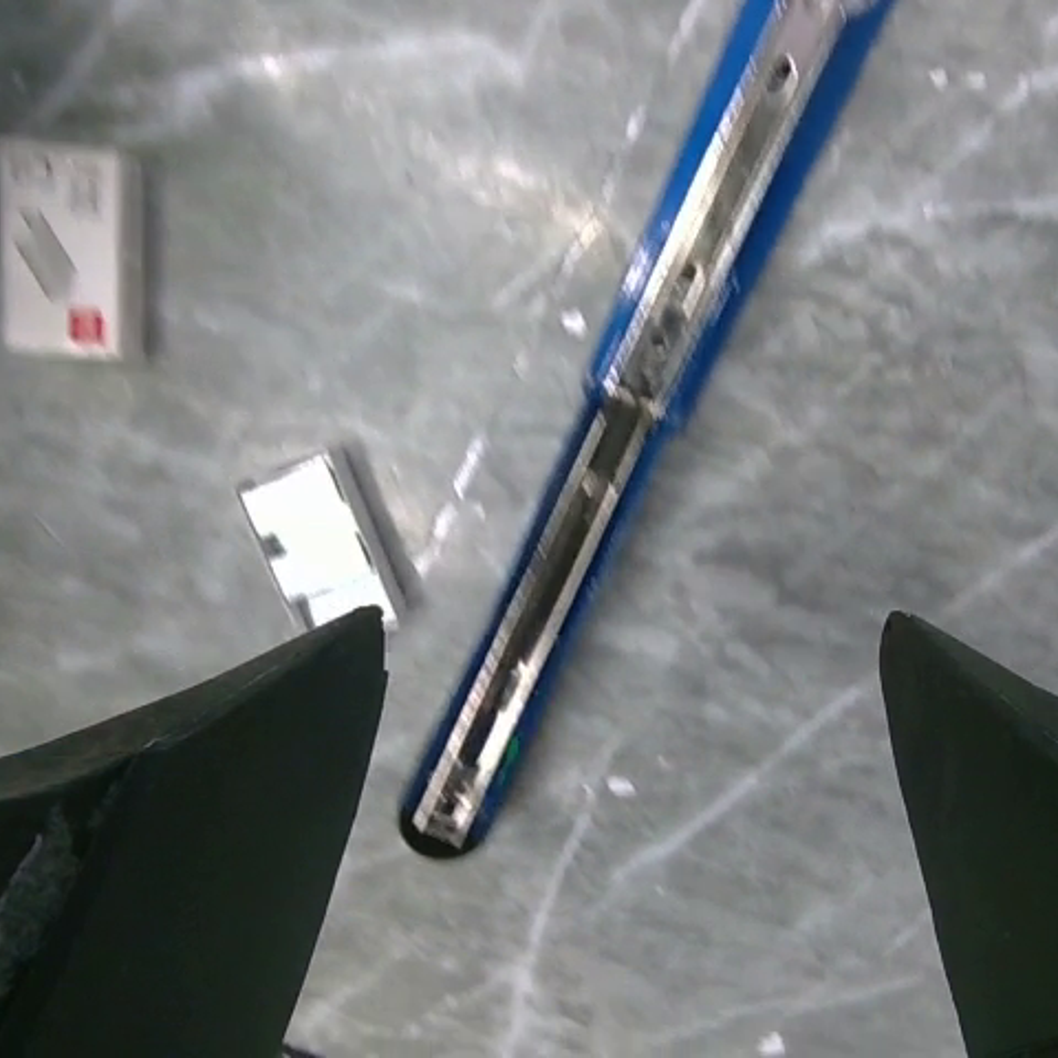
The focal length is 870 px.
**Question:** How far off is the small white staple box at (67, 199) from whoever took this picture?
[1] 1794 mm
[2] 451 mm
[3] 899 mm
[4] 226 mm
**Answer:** 4

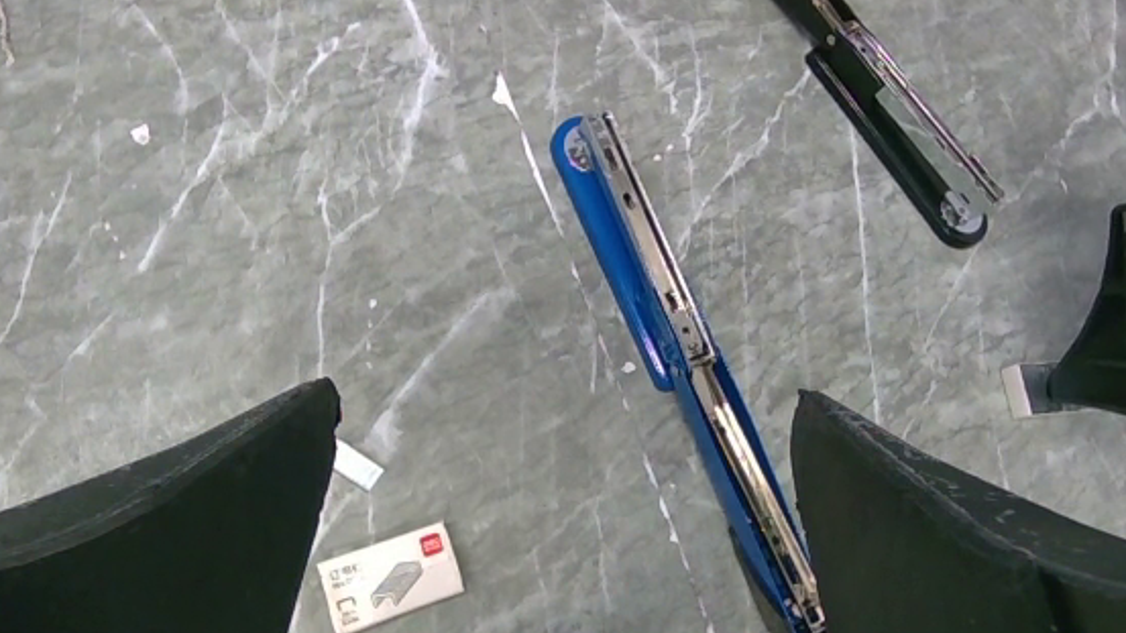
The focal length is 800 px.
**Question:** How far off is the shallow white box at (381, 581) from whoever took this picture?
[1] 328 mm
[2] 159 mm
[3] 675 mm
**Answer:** 1

